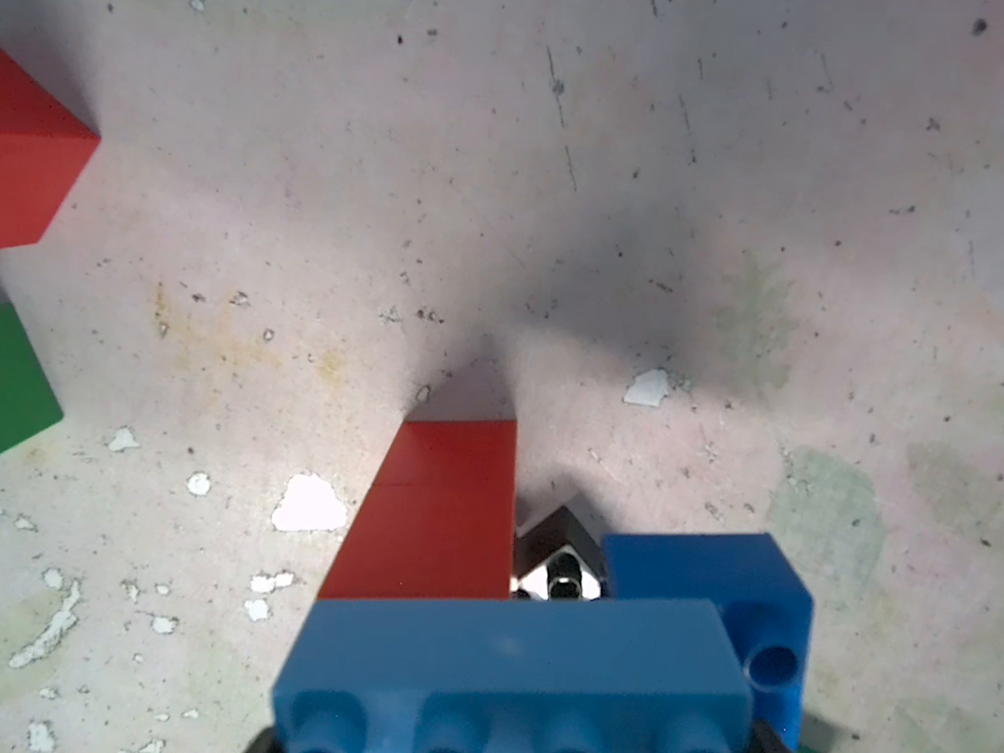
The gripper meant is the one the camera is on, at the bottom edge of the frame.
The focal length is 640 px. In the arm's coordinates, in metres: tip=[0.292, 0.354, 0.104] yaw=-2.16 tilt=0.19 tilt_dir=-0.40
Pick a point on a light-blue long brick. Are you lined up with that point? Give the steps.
Light-blue long brick: pixel (503, 682)
Where the gripper would land: (502, 747)
Gap right in the image ≈ 0.001 m
Gap up in the image ≈ 0.022 m
Image right, in the arm's axes = (cos(yaw), sin(yaw)) = (cos(-2.16), sin(-2.16)) = (-0.556, -0.831)
Image up, in the arm's axes = (-sin(yaw), cos(yaw)) = (0.831, -0.556)
Move = gap right × image right + gap up × image up = 0.001 × (-0.556, -0.831) + 0.022 × (0.831, -0.556) = (0.018, -0.013) m
New position = tip + move = (0.292, 0.354) + (0.018, -0.013) = (0.310, 0.341) m
Distance to move = √(0.018² + (-0.013)²) = 0.022 m
Lined up (within 0.02 m)? 0.022 ≥ 0.02, so no
